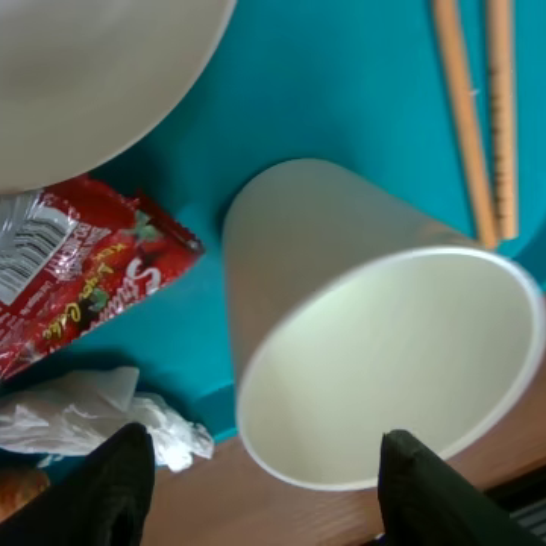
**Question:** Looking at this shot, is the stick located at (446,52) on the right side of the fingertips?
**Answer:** Yes

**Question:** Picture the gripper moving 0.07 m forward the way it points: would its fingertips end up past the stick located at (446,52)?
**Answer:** No

